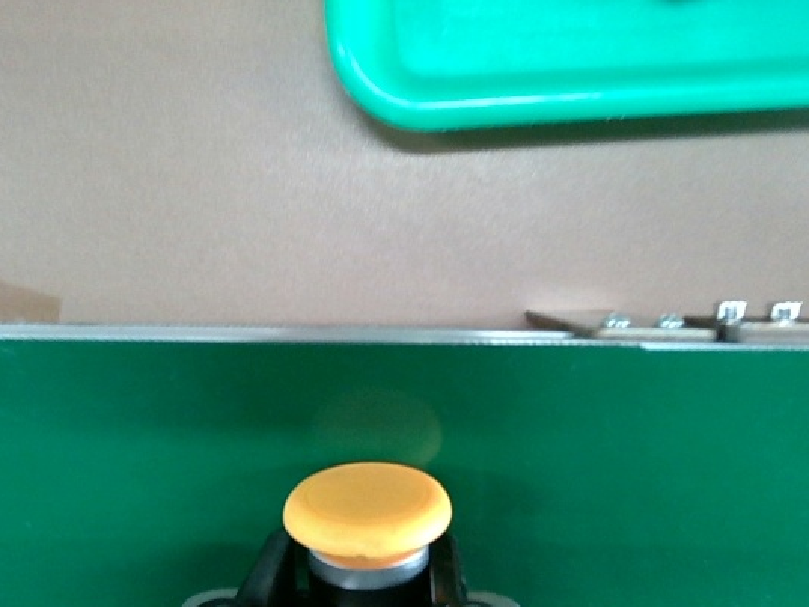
Is the yellow button a place that the green tray seen at (427, 61) reaches by moving closer to the camera or farther from the camera?
Answer:
Closer
The yellow button won't move. To reach it, does the green tray seen at (427, 61) go up or down in the image?
Answer:
Down
